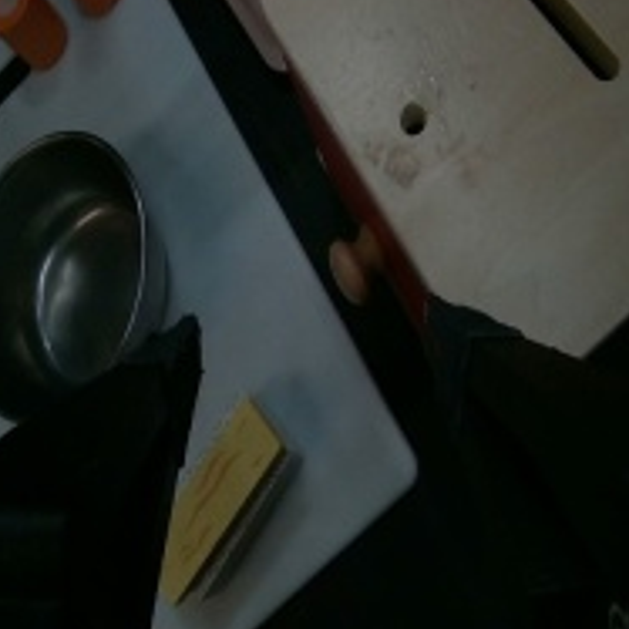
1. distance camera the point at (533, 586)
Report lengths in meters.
0.106 meters, roughly.
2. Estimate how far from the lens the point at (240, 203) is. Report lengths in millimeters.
It's about 303 millimeters away.
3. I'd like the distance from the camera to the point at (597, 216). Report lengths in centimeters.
About 15.1 centimeters from the camera.
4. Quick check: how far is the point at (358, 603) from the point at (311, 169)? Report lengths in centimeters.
That's roughly 16.9 centimeters.
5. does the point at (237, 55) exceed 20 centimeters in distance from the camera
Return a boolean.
True
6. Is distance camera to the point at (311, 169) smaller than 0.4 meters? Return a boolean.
True
